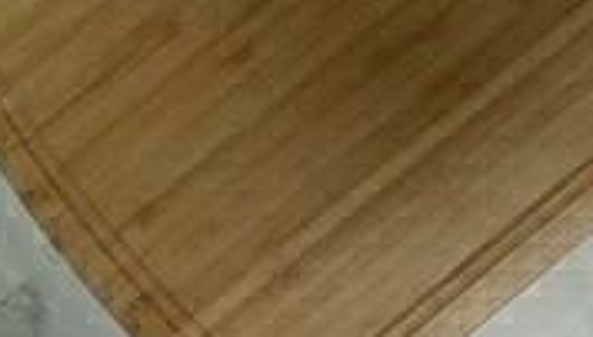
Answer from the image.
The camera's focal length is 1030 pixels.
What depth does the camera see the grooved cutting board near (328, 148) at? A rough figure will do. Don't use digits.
Forty-four centimetres.
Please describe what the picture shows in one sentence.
The picture shows a close view of part of a brown wooden board, with a groove near its edges, resting on a pale surface.
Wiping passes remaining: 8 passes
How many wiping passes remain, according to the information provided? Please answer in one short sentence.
There are 8 wiping passes remaining.
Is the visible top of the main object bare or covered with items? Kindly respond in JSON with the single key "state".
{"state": "bare"}
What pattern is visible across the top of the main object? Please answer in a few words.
Diagonal wood-grain stripes
